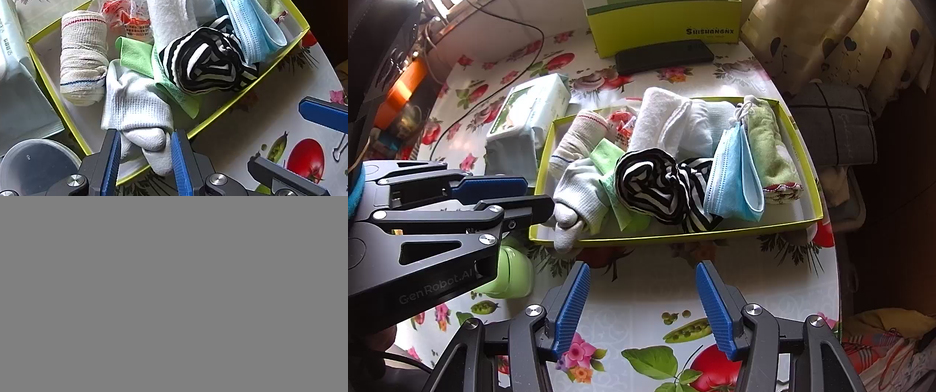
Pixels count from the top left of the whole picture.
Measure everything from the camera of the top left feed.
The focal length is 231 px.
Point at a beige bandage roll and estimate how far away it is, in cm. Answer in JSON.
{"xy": [82, 59], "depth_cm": 18.3}
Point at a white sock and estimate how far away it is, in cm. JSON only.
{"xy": [142, 111], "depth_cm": 17.1}
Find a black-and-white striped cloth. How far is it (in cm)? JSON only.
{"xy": [205, 62], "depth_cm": 17.5}
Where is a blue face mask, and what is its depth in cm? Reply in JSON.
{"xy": [254, 21], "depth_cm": 19.8}
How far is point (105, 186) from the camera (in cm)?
7.9
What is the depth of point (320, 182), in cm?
20.5
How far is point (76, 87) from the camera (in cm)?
18.0
